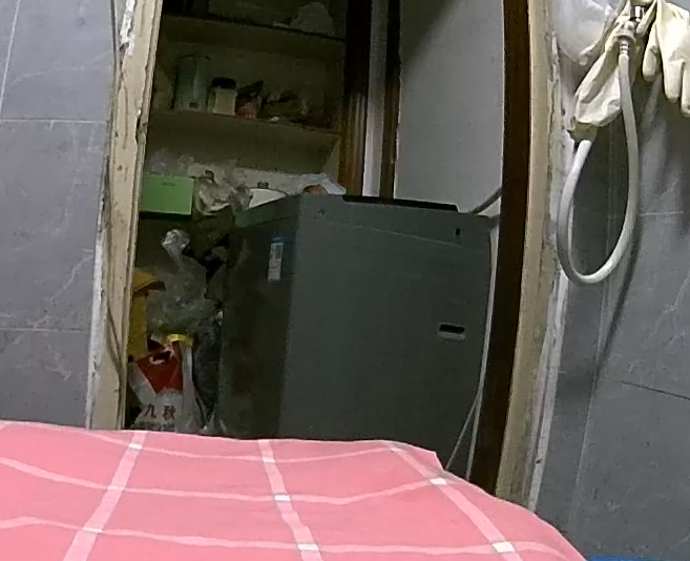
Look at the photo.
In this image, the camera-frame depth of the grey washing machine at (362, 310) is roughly 137 cm.
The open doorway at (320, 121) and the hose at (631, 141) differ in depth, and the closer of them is the hose.
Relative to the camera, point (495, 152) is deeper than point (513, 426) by 47 cm.
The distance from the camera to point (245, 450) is 51 cm.
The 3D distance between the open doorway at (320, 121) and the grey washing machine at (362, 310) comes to 116 cm.
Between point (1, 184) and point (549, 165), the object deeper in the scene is point (549, 165).
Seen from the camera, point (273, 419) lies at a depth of 132 cm.
